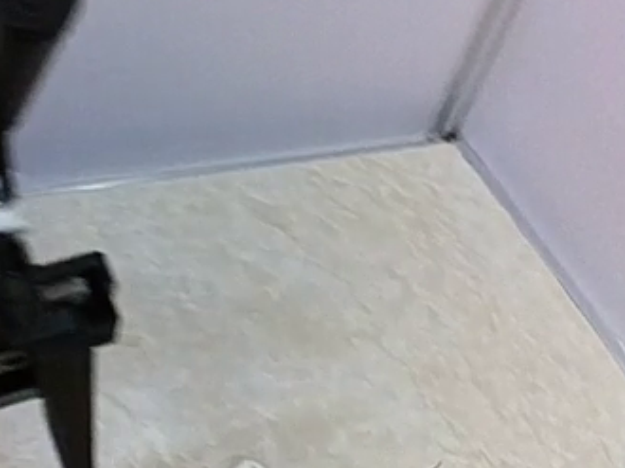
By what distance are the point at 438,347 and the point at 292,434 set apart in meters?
0.173

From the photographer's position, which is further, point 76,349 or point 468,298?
point 468,298

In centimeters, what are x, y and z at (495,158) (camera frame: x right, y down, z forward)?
(23.7, -9.5, 81.1)

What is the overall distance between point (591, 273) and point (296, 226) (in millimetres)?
348

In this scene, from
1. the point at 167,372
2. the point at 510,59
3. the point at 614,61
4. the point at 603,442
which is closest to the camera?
the point at 167,372

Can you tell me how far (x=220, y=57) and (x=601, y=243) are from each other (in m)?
0.464

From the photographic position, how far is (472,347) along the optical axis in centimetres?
60.5

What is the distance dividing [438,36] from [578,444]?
48.3cm

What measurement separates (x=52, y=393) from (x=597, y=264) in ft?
2.123

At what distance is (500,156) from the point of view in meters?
0.803

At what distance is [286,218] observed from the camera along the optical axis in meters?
0.657

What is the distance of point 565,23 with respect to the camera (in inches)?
26.37

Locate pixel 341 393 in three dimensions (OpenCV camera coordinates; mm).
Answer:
(26, 134, 535)

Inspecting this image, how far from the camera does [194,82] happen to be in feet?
2.096

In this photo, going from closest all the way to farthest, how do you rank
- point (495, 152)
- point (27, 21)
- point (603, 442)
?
point (27, 21), point (603, 442), point (495, 152)

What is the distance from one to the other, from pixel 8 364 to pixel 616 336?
65.9cm

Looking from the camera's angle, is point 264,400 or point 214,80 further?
point 214,80

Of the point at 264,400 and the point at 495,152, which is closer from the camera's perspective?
the point at 264,400

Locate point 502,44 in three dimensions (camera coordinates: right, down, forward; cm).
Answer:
(24.0, -23.1, 75.8)

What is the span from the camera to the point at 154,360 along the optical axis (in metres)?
0.508

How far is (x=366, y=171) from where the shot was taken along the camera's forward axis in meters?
0.740

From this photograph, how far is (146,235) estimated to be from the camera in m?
0.591

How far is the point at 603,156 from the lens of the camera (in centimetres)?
66.2
